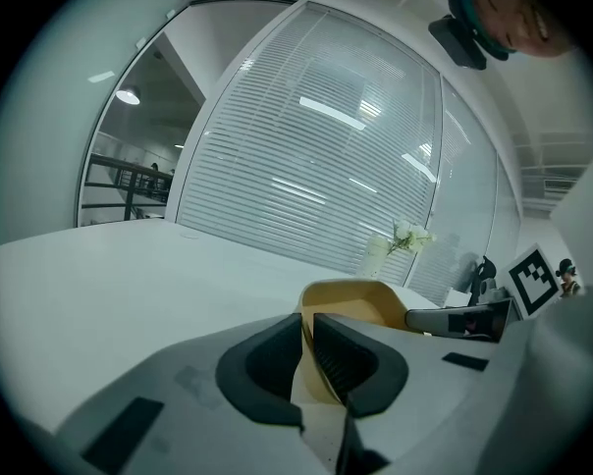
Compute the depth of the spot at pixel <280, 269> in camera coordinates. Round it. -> ~41cm.
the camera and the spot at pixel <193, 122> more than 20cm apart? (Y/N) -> Y.
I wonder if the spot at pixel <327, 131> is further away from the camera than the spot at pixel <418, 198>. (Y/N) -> N.
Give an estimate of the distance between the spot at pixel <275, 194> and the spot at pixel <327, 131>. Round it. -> ~32cm.
